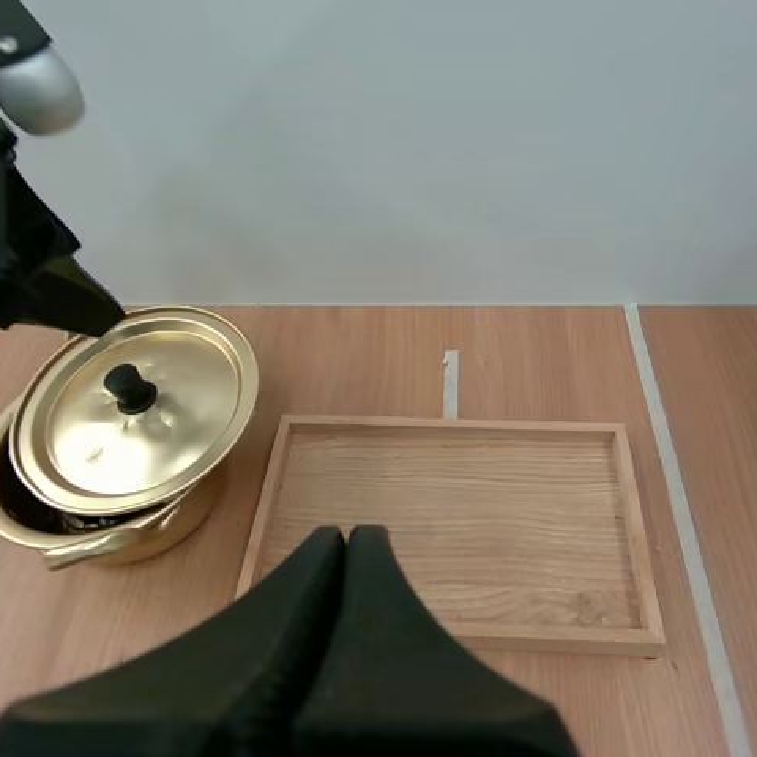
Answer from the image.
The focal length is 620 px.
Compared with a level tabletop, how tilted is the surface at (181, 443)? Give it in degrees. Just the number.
4
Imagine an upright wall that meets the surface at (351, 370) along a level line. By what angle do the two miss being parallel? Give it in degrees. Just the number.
90
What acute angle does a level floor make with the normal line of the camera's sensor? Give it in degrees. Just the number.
49
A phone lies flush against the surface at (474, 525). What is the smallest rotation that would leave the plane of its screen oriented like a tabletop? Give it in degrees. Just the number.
0
